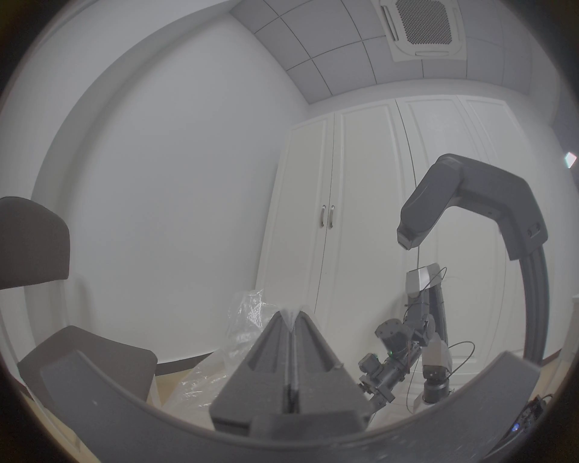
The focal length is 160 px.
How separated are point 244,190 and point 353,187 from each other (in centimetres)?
71.8

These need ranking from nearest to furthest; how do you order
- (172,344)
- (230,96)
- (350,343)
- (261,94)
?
(350,343)
(172,344)
(230,96)
(261,94)

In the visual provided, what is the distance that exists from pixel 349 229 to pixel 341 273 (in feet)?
0.637

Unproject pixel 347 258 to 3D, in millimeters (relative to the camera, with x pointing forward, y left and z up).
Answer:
(643, -253, -112)

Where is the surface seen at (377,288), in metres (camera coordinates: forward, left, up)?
(0.546, -0.350, -0.224)

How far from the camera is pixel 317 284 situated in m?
0.693

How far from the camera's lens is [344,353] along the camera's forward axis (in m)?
0.540

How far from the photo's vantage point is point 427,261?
45.5 centimetres

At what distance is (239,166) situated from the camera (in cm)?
100.4

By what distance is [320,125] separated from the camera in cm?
89.5

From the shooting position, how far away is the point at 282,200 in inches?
36.66

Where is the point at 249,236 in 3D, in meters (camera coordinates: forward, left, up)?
(1.101, 0.287, -0.032)

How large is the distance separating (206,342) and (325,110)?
2526 millimetres

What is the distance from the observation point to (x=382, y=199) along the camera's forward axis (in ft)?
1.995

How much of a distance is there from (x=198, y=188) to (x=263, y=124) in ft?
2.605

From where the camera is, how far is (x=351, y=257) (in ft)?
2.083

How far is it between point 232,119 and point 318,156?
669 mm

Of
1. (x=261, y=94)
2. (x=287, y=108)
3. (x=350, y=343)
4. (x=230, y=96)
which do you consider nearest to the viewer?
(x=350, y=343)

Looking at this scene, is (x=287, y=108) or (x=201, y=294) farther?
(x=287, y=108)

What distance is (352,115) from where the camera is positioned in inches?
30.49

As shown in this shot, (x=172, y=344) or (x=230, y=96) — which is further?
(x=230, y=96)

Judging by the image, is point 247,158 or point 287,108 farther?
point 287,108

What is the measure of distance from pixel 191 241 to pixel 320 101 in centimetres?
227.5
